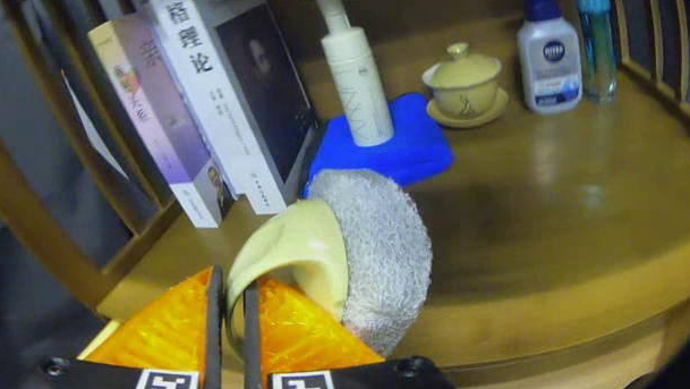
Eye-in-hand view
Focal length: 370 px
> Find the distance between the point at (270, 9) and the camera.
about 347 millimetres
> how far the white pump bottle at (357, 70) from the white blue-capped bottle at (547, 55)
about 188 millimetres
> How far is it from the saucer at (470, 121) over to the blue cloth at (410, 154)?
about 84 millimetres
